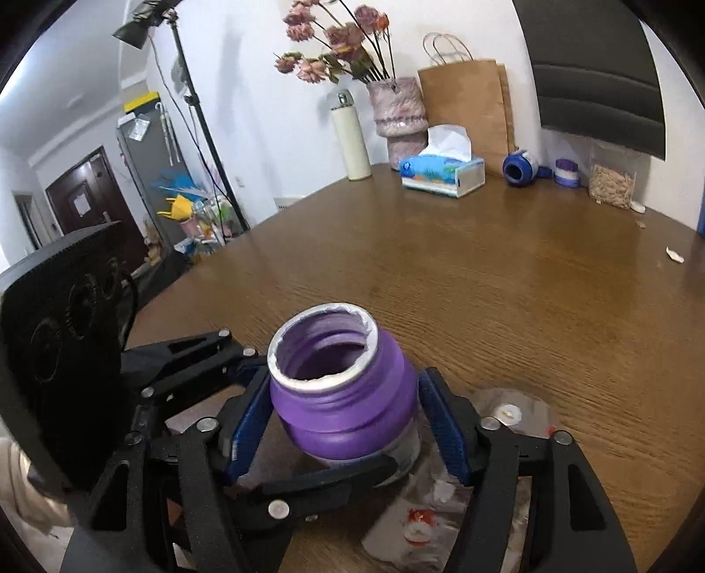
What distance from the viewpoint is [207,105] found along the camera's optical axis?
3.964 ft

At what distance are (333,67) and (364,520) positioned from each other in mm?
783

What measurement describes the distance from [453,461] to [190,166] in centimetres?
280.2

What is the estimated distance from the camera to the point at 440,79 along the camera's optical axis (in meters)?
0.433

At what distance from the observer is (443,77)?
16.72 inches

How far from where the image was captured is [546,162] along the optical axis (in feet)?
1.399

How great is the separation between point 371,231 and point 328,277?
114 millimetres

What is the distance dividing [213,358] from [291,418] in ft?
0.234

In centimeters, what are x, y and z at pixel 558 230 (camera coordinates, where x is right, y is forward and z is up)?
(28.5, 27.7, 9.4)

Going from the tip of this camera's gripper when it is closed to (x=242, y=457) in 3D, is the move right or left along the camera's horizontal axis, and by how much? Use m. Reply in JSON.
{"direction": "left", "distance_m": 0.035}

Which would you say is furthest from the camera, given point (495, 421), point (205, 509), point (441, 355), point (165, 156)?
point (165, 156)

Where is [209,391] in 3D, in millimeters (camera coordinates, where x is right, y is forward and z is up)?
(-74, 125, -48)

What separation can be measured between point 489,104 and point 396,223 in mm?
362

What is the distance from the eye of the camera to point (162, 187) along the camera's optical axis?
1.939 meters

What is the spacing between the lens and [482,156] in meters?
0.469

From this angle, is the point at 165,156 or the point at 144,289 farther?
the point at 165,156

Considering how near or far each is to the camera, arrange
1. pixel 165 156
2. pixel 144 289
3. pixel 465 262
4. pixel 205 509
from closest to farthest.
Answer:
1. pixel 205 509
2. pixel 465 262
3. pixel 144 289
4. pixel 165 156

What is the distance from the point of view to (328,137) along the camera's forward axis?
33.25 inches

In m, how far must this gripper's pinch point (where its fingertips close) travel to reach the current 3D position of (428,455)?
0.071

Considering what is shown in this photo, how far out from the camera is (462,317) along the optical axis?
8.59 inches

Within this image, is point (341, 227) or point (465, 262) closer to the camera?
point (465, 262)

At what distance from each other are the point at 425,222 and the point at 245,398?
345 millimetres

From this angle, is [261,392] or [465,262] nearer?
[261,392]

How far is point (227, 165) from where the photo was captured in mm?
1506

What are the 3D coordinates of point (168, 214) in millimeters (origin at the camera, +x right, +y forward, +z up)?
(-1690, 2045, 796)

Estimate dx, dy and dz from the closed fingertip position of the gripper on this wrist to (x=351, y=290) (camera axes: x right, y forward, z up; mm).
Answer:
(2, 158, 47)

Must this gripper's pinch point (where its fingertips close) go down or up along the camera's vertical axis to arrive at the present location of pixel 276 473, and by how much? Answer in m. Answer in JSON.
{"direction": "down", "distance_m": 0.081}
